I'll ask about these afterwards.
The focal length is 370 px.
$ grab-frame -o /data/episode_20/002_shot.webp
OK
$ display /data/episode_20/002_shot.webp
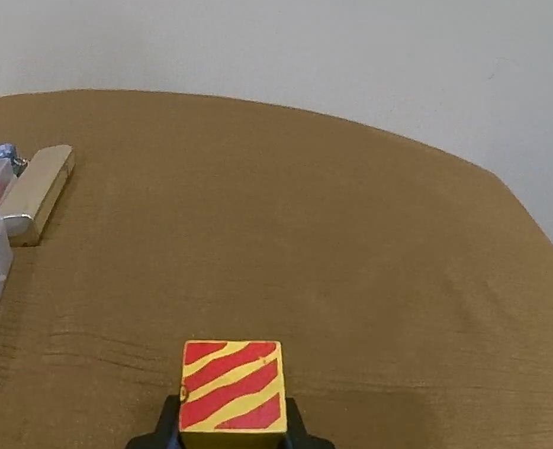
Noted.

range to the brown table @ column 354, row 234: 236 millimeters.
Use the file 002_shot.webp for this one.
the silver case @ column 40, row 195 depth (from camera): 172 millimeters.
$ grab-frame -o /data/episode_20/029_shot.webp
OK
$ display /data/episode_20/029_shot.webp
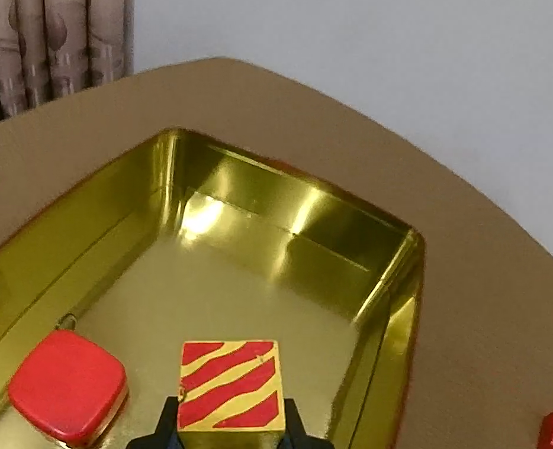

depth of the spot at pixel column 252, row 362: 106 millimeters.
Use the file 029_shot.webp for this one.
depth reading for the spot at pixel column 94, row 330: 172 millimeters.
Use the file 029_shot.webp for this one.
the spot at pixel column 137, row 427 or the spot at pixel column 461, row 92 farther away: The spot at pixel column 461, row 92.
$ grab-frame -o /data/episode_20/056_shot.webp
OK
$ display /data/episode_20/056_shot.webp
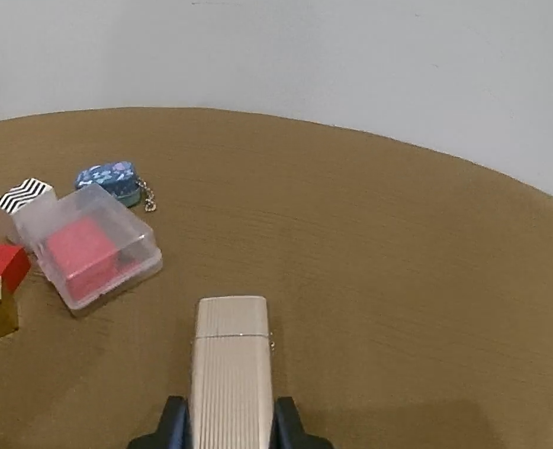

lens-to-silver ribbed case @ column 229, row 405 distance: 101 millimeters.
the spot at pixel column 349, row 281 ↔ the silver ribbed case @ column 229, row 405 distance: 108 millimeters.
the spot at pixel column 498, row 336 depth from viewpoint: 171 millimeters.
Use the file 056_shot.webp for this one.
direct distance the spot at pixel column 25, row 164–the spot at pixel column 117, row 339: 249 millimeters.
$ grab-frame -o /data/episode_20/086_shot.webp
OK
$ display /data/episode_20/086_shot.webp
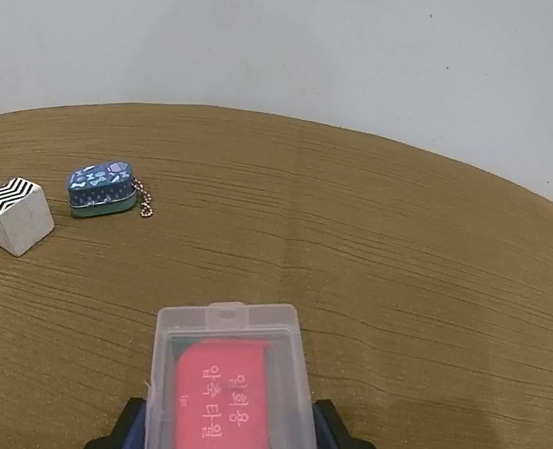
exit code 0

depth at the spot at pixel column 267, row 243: 183 millimeters.
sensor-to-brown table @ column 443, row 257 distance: 195 millimeters.
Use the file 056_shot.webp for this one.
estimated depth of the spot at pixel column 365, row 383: 141 millimeters.
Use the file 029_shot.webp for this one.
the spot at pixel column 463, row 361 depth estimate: 224 millimeters.
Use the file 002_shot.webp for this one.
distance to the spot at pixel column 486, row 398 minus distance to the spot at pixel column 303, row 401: 20 millimeters.
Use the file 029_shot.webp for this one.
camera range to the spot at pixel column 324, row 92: 504 millimeters.
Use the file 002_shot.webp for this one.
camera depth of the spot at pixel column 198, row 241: 196 millimeters.
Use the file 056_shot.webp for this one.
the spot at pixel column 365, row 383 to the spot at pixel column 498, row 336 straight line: 94 millimeters.
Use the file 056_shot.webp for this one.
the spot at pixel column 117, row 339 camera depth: 146 millimeters.
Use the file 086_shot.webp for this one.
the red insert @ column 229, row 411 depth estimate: 94 millimeters.
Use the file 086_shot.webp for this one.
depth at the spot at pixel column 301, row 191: 227 millimeters.
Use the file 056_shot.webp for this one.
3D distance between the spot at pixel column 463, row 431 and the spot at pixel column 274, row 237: 146 millimeters.
